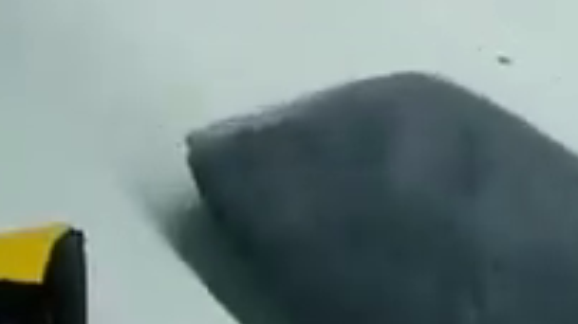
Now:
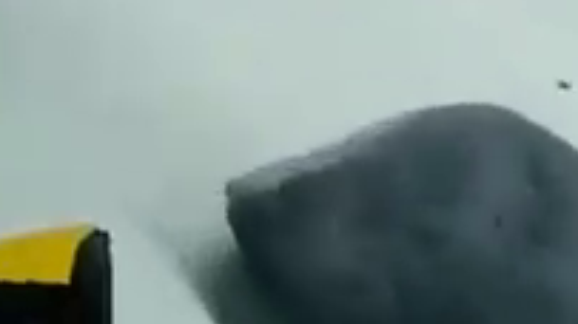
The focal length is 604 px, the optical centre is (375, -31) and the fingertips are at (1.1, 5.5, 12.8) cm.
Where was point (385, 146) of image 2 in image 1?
[323, 111]
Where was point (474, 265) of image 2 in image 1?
[412, 211]
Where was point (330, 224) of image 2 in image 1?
[280, 174]
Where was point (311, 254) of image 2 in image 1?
[265, 199]
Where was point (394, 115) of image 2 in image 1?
[337, 84]
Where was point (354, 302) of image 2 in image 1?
[307, 241]
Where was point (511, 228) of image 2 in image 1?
[445, 185]
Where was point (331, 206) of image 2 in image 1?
[278, 159]
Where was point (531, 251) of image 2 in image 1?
[467, 205]
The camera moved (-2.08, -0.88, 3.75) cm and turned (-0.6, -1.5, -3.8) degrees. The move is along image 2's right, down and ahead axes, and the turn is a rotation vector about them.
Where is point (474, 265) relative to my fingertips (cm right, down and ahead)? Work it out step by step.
Match in image 1: (412, 211)
Lens distortion: too large to triangulate
Depth by eye ~ 19.5 cm
Right of the camera ~ 3.5 cm
Down from the camera ~ 10.6 cm
From the fingertips = (right, down, depth) - fingertips = (3.5, 10.6, 19.5) - (1.1, 5.5, 12.8) = (2.4, 5.1, 6.7) cm
Between the fingers? no
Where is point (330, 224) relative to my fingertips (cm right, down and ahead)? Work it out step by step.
Match in image 1: (280, 174)
Lens distortion: too large to triangulate
Depth by eye ~ 19.0 cm
Right of the camera ~ -1.5 cm
Down from the camera ~ 8.6 cm
From the fingertips = (right, down, depth) - fingertips = (-1.5, 8.6, 19.0) - (1.1, 5.5, 12.8) = (-2.6, 3.1, 6.2) cm
Between the fingers? no
